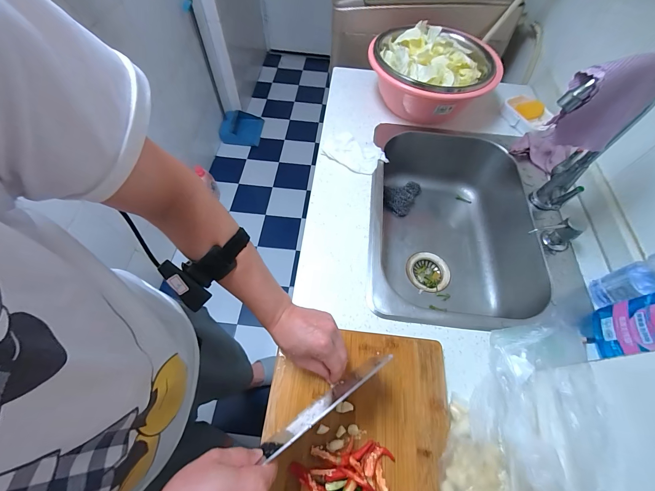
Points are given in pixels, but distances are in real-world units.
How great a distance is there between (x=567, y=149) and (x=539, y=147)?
57 millimetres

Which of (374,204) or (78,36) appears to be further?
(374,204)

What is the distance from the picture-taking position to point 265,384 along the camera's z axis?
1.193 metres

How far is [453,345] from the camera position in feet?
1.565

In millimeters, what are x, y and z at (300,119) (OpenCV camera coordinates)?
(-195, -914, 2075)

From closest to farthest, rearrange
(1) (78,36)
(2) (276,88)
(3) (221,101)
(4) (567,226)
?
1. (1) (78,36)
2. (4) (567,226)
3. (3) (221,101)
4. (2) (276,88)

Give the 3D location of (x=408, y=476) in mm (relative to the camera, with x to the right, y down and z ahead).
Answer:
(105, 300, 370)

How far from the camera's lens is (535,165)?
70.2cm

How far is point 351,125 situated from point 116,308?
67.6 centimetres

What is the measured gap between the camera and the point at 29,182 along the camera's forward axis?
0.211 m

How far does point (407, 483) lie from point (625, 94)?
592 millimetres

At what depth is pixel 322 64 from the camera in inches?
92.85

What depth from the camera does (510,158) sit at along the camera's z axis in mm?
715

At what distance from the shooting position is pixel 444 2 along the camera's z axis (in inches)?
33.47

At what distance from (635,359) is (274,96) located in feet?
7.862

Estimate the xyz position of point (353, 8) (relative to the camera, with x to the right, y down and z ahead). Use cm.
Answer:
(8.1, -73.2, 88.3)

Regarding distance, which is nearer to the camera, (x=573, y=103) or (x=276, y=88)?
(x=573, y=103)

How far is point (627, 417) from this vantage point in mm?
268

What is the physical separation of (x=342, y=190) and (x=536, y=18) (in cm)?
91.4

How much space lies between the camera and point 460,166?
80.2 centimetres

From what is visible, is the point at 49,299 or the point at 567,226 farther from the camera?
the point at 567,226

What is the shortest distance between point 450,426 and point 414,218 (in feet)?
1.741

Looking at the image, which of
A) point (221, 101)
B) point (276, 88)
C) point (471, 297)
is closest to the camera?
point (471, 297)
